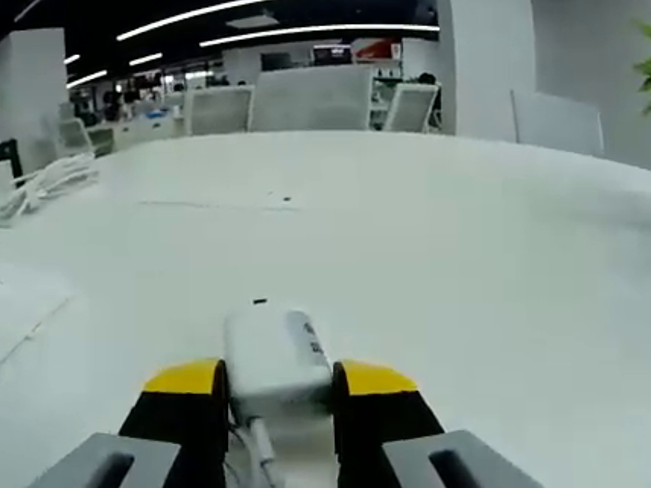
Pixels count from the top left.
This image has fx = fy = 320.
Seen from the camera, which is farther off, pixel (x=190, y=163) or pixel (x=218, y=49)?

Pixel (x=218, y=49)

Taking depth into account, what's the distance between pixel (x=34, y=69) and pixel (x=218, y=49)? A rough figure will do.

2.9 metres

depth check: pixel (x=344, y=55) vs pixel (x=241, y=207), which is farther

Pixel (x=344, y=55)

